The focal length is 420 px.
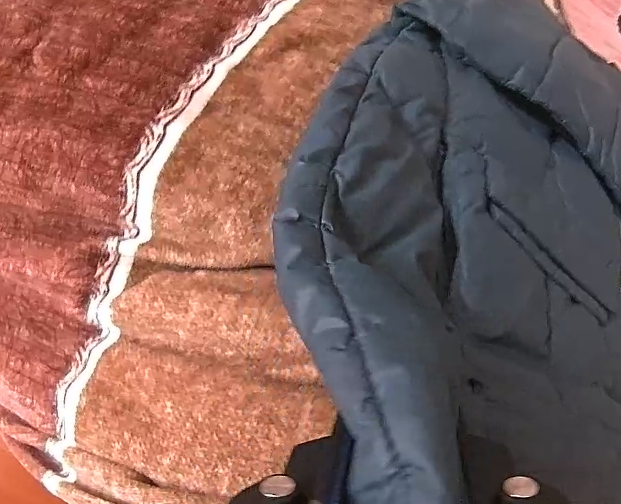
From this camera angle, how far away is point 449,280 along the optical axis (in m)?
0.178

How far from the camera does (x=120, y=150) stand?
0.196 m

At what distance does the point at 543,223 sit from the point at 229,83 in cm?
20.1

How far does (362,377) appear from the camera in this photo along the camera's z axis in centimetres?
9.9

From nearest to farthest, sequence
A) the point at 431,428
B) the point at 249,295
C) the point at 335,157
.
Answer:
1. the point at 431,428
2. the point at 335,157
3. the point at 249,295

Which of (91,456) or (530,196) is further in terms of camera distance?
(530,196)

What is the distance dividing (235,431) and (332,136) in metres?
0.139

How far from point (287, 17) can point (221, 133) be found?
12.1 cm

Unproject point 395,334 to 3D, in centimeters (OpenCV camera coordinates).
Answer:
(2.2, 2.1, 10.7)

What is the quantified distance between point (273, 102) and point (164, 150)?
7.0cm

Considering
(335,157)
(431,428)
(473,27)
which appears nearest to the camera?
(431,428)

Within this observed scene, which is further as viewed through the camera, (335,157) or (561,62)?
(561,62)

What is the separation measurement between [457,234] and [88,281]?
0.641 ft

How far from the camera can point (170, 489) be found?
0.178 m

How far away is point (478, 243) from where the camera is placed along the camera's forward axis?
0.624 feet

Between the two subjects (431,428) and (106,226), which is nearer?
(431,428)

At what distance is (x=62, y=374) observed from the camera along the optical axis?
202 millimetres

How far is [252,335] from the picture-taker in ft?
0.644

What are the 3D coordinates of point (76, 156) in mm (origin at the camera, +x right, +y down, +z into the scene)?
(-124, -53, 193)

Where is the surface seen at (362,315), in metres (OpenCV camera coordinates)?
(0.014, 0.017, 0.111)

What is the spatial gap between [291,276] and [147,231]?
114mm

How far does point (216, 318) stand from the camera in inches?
7.89

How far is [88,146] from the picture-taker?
19.4 centimetres
